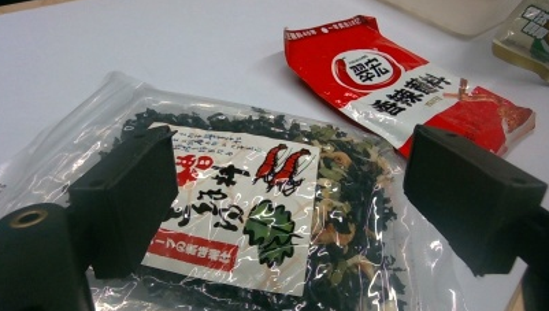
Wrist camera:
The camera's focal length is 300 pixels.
the spot at pixel [512, 297] distance to camera: 17.0 cm
farther from viewpoint the spot at pixel [292, 239] vs the spot at pixel [433, 123]: The spot at pixel [433, 123]
the spot at pixel [256, 284] depth (from camera): 13.9 cm
distance from camera to the spot at pixel [233, 204]: 16.4 cm
the spot at pixel [10, 166] depth from viewpoint: 19.2 cm
the spot at pixel [467, 33] depth value: 37.2 cm
